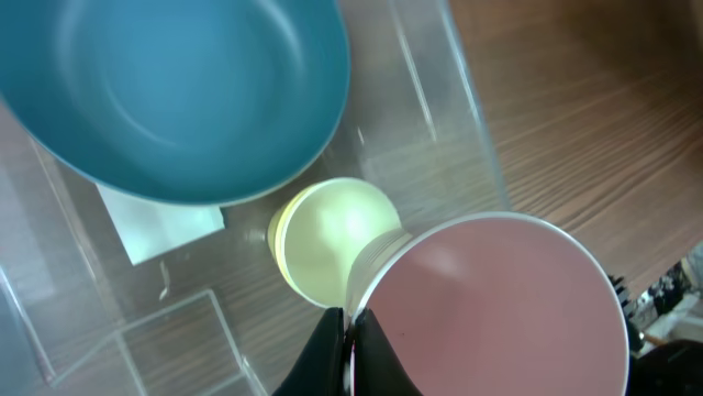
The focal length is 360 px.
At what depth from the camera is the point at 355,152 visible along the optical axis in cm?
33.5

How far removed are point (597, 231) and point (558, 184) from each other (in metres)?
0.095

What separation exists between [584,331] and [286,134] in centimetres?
21.4

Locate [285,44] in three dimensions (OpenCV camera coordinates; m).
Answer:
(-0.052, -0.119, 0.275)

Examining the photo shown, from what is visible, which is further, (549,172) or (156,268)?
(549,172)

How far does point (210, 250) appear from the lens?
0.282 metres

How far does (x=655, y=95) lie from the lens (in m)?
0.534

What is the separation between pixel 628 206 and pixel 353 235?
0.482 metres

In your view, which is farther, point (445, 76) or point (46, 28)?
point (445, 76)

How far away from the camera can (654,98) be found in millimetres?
534

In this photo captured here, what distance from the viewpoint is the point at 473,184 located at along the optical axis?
1.279 ft

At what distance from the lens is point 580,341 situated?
12.3cm

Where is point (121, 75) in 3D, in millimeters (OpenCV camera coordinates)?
(-155, -83, 237)

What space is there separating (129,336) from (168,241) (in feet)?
0.239

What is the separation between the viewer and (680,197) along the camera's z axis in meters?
0.552

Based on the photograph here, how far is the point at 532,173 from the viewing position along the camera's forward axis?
0.427 m

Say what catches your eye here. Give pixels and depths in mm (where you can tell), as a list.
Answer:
- blue bowl (166, 100): 249 mm
- yellow cup (327, 241)
- pink cup (494, 297): 140 mm

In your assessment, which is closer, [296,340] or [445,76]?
[296,340]
